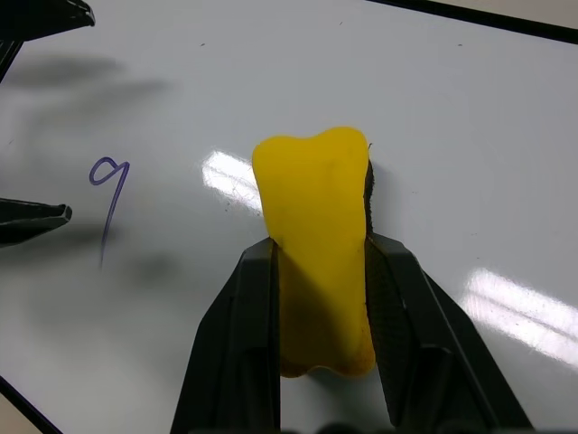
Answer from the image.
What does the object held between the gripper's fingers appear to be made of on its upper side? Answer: Yellow plastic or foam
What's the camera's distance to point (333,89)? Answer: 14.3 centimetres
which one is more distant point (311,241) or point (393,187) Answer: point (393,187)
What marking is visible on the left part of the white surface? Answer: A handwritten purple numeral nine
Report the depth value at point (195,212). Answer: 15.0 centimetres
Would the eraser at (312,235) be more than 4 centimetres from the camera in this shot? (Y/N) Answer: Y
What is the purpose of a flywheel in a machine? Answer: Storing rotational energy
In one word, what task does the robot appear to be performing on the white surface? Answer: Erasing
